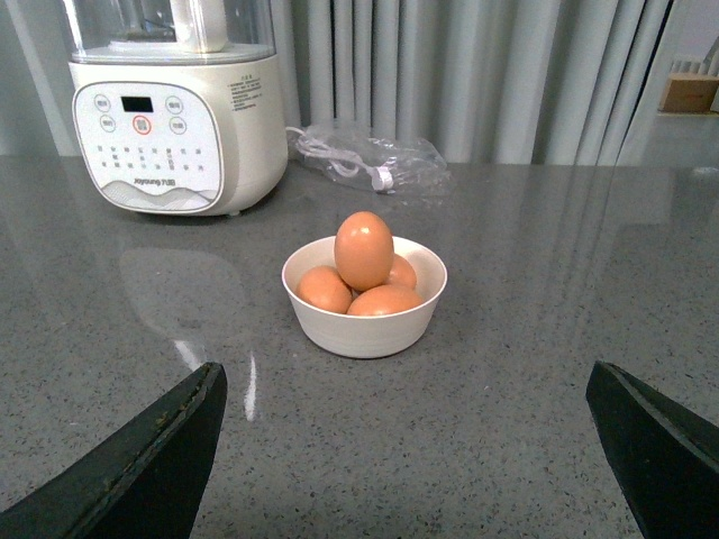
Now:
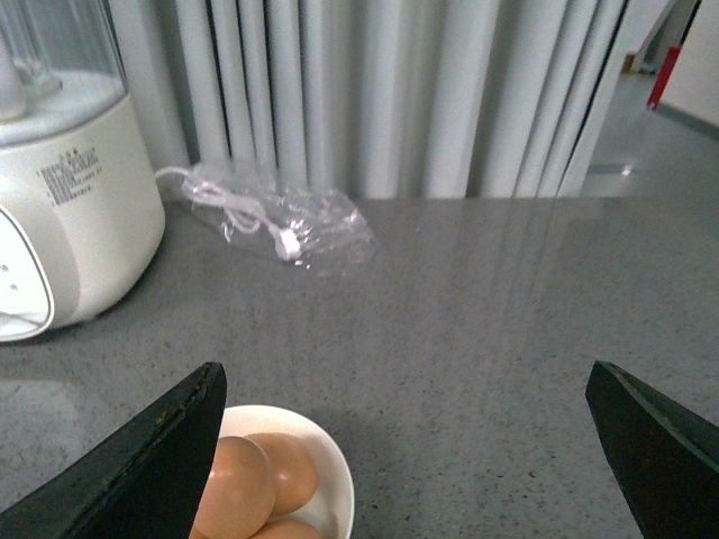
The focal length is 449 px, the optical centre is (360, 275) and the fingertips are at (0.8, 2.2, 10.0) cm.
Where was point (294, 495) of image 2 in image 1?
[401, 282]
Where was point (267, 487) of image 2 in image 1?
[389, 252]
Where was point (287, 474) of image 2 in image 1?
[396, 272]
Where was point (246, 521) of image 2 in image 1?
[373, 265]
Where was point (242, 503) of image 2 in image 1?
[373, 252]
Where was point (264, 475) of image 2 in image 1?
[387, 242]
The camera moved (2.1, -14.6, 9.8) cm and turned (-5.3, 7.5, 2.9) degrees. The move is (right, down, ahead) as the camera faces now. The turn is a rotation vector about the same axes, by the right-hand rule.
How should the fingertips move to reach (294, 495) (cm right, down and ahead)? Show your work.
Same point in image 1: (401, 282)
Lens distortion: small
Without the rotation = (401, 282) rotated by (5.3, -7.5, -2.9) degrees = (341, 240)
Shift in y = 240 - 495 = -255 px
Pixels from centre = 240 - 275 = -35 px
Depth = (focal length * move down - pixels from centre * move ahead) / shift = (449 * (-14.6) - (-35) * 9.8) / (-255) = (-6555.4 - (-343)) / (-255) = -6212.4 / (-255) = 24.4 cm
Right of the camera = (x - centre x) * depth / focal length = (294 - 360) * 24.4 / 449 = -3.6 cm
Down from the camera = (y - centre y) * depth / focal length = (495 - 275) * 24.4 / 449 = 12.0 cm
Offset = (right, down, depth) - fingertips = (-3.6, 12.0, 24.4) - (0.8, 2.2, 10.0) = (-4.4, 9.8, 14.4) cm
Between the fingers? no
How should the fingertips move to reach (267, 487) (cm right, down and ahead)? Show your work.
Same point in image 1: (389, 252)
Lens distortion: small
Without the rotation = (389, 252) rotated by (5.3, -7.5, -2.9) degrees = (328, 210)
Shift in y = 210 - 487 = -277 px
Pixels from centre = 210 - 275 = -65 px
Depth = (focal length * move down - pixels from centre * move ahead) / shift = (449 * (-14.6) - (-65) * 9.8) / (-277) = (-6555.4 - (-637)) / (-277) = -5918.4 / (-277) = 21.4 cm
Right of the camera = (x - centre x) * depth / focal length = (267 - 360) * 21.4 / 449 = -4.4 cm
Down from the camera = (y - centre y) * depth / focal length = (487 - 275) * 21.4 / 449 = 10.1 cm
Offset = (right, down, depth) - fingertips = (-4.4, 10.1, 21.4) - (0.8, 2.2, 10.0) = (-5.2, 7.9, 11.4) cm
Between the fingers? no
